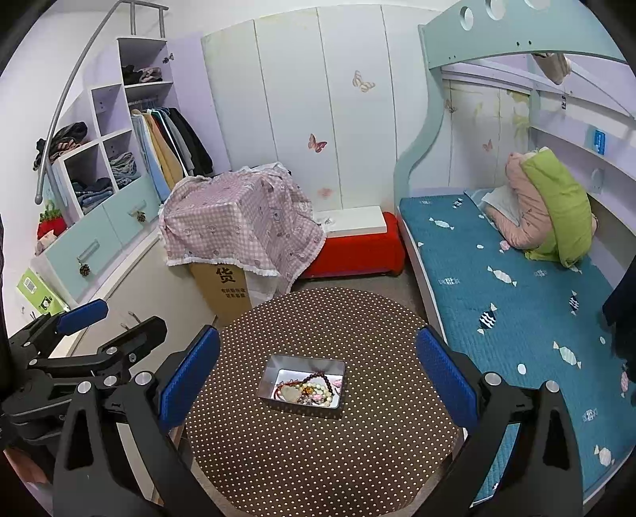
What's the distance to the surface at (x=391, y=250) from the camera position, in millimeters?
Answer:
1453 mm
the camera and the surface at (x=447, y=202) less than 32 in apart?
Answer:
no
